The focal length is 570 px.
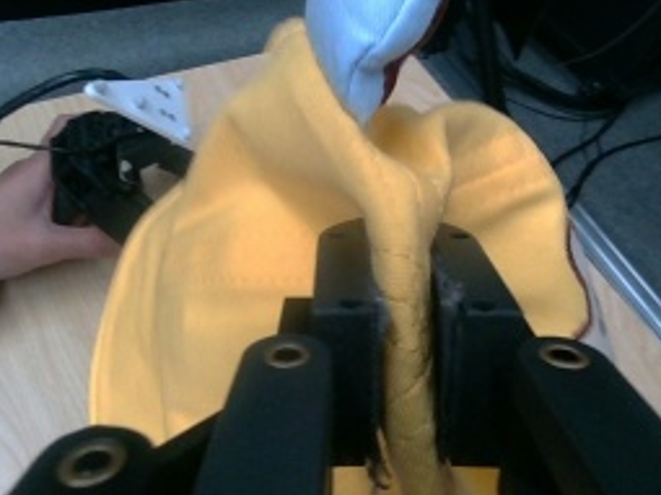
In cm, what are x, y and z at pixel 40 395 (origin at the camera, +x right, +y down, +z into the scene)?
(-18.7, 9.5, 36.5)

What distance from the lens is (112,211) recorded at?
36.0 cm

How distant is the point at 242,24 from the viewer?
1.361m

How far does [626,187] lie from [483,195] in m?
1.512

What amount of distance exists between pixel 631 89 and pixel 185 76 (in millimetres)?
1479

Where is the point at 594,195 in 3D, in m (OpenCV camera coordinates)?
(0.678, -0.133, 1.433)

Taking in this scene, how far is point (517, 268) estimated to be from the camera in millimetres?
151

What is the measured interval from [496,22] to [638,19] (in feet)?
1.192

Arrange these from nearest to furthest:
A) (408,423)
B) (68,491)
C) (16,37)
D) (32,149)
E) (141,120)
(68,491), (408,423), (141,120), (32,149), (16,37)

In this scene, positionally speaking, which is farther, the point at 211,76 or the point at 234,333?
the point at 211,76

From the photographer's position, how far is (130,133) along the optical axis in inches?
13.60

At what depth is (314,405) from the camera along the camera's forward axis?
6.2cm

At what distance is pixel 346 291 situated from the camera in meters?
0.083

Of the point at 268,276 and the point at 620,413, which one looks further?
the point at 268,276

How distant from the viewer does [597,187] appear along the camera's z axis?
1.446 metres

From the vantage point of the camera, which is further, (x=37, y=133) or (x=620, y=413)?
(x=37, y=133)

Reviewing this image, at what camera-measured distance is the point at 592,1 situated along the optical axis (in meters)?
1.330

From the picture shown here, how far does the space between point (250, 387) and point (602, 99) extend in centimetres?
180.7

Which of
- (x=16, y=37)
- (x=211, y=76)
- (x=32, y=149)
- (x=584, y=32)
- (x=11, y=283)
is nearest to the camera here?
(x=11, y=283)

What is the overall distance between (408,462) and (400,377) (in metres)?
0.013

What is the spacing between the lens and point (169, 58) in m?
1.262

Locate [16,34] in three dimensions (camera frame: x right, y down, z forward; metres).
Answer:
(-0.684, -0.464, 1.224)

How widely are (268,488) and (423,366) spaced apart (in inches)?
1.58
